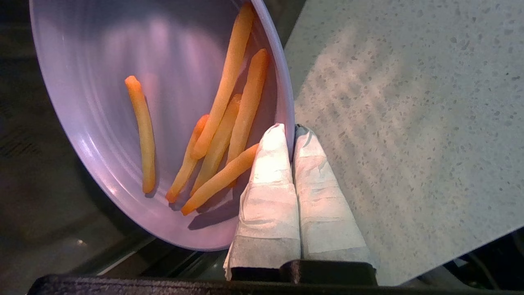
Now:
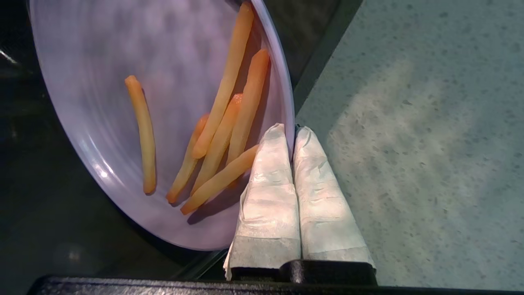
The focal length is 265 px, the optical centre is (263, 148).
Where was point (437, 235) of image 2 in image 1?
[380, 162]
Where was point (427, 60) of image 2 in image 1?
[365, 25]
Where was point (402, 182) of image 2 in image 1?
[355, 122]
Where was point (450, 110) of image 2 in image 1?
[383, 62]
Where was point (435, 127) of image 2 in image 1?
[374, 76]
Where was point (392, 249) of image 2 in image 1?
[351, 178]
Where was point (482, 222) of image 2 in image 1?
[409, 147]
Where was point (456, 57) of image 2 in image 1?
[384, 22]
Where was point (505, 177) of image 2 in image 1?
[421, 109]
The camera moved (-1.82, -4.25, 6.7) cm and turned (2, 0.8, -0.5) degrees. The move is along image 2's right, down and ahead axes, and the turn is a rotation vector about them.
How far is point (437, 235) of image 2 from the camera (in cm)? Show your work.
Match in image 1: (380, 162)
Lens distortion: small
Corrected for the turn = (380, 162) rotated by (-2, -0.8, 0.5) degrees = (376, 172)
Shift in y = 172 − 235 = -63 px
Pixels from centre = 172 − 148 = 24 px
Depth = (focal length × move down − pixels from centre × move ahead) ÷ shift = (265 × (-4.25) − 24 × 6.7) ÷ (-63) = (-1126.25 − 160.8) ÷ (-63) = -1287.05 ÷ (-63) = 20.4 cm
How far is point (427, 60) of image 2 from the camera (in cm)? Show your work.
Match in image 1: (365, 25)
Lens distortion: small
Corrected for the turn = (365, 25) rotated by (-2, -0.8, 0.5) degrees = (360, 38)
Shift in x = 360 − 427 = -67 px
Pixels from centre = 360 − 263 = 97 px
Depth = (focal length × move right − pixels from centre × move ahead) ÷ shift = (265 × (-1.82) − 97 × 6.7) ÷ (-67) = (-482.3 − 649.9) ÷ (-67) = -1132.2 ÷ (-67) = 16.9 cm
